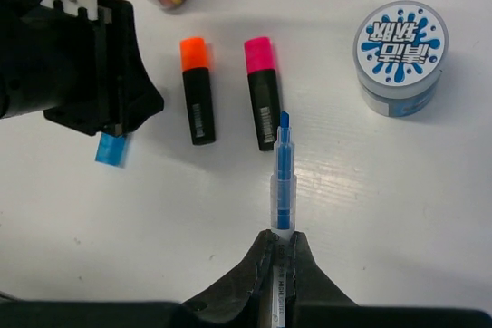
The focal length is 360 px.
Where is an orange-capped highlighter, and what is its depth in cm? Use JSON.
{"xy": [193, 48], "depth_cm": 34.4}
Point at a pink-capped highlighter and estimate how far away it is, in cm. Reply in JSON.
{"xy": [262, 71], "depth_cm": 32.5}
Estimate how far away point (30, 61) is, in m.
0.20
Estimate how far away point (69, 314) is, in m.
0.03
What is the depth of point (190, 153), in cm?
35.6
